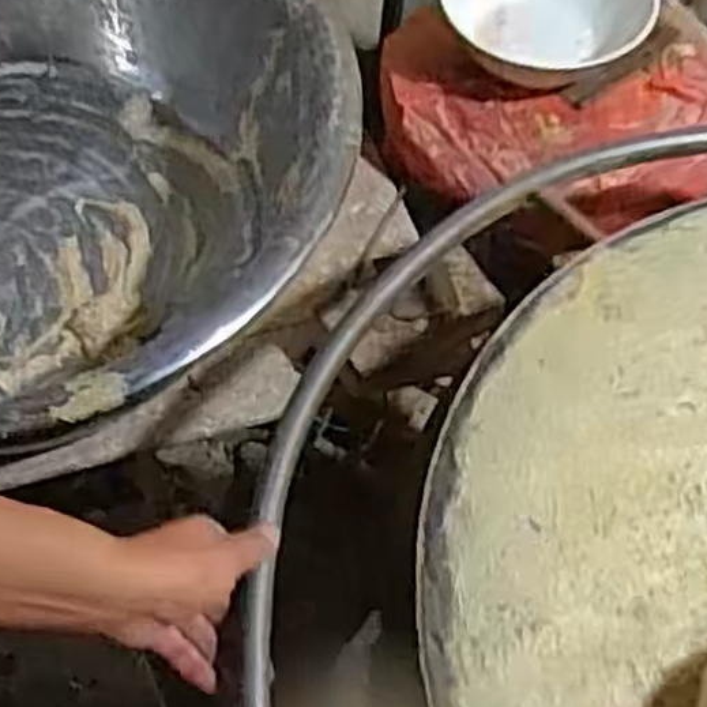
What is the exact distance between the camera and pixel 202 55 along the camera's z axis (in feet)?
3.35

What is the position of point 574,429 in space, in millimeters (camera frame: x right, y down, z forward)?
(128, 48, 629)

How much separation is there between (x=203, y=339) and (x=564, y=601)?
27.8cm

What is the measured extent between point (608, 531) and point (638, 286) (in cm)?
18.2

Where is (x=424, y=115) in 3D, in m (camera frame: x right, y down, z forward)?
(0.059, -0.213, 0.991)

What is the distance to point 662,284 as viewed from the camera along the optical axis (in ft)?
2.29

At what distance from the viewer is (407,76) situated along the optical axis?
100.4cm

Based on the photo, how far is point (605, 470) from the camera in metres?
0.61

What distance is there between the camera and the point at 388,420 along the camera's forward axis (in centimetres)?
142.0

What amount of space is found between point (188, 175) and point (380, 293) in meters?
0.34

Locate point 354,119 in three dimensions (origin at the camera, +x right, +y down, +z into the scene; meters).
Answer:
(-0.003, -0.172, 0.805)

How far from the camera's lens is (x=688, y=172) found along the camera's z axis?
938 mm

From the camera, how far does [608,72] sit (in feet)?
3.34

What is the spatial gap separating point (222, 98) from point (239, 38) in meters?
0.07

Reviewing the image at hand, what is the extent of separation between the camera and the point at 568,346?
664 mm

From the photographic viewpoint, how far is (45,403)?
626mm
